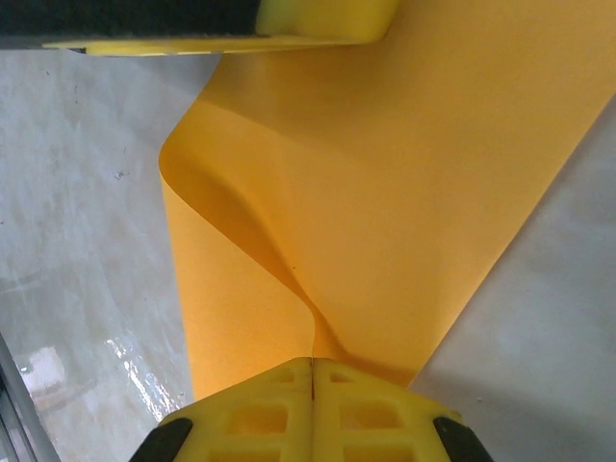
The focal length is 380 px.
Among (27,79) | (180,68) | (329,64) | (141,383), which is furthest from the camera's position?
(27,79)

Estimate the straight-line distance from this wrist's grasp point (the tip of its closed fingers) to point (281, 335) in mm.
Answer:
19

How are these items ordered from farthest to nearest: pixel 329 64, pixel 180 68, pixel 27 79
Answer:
pixel 27 79
pixel 180 68
pixel 329 64

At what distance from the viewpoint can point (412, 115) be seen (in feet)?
0.267

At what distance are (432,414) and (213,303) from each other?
8.2 cm

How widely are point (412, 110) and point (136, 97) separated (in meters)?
0.117

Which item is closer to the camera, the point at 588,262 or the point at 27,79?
the point at 588,262

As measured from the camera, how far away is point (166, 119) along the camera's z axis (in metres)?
0.138

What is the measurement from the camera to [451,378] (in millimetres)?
81

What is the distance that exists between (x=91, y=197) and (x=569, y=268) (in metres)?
0.187

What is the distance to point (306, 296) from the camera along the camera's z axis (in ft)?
0.335

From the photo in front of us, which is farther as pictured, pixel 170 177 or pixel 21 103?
pixel 21 103

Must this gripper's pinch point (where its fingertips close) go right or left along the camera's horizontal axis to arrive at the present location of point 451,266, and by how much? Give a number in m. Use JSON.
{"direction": "right", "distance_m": 0.030}

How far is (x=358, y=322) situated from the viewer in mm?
93

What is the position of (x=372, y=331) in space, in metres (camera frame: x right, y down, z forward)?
(0.015, 0.023, 0.091)

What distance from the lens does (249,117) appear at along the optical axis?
0.109m

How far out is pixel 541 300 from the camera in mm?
70

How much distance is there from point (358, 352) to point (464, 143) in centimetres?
5.4

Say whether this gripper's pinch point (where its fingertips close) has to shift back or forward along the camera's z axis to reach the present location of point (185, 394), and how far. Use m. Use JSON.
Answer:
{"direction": "forward", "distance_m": 0.047}

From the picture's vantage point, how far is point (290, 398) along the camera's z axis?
0.231 ft

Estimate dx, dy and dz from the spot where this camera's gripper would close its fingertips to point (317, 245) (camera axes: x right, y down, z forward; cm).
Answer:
(0.2, -3.3, 0.6)

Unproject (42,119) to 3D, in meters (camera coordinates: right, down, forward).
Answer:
(-0.147, -0.064, 0.207)

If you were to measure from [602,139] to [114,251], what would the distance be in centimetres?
17.2

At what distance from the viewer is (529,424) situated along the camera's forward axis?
0.073 meters

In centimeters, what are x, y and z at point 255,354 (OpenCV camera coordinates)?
(-1.6, 3.7, 11.6)

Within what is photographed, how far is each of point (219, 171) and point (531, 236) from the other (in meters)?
0.087
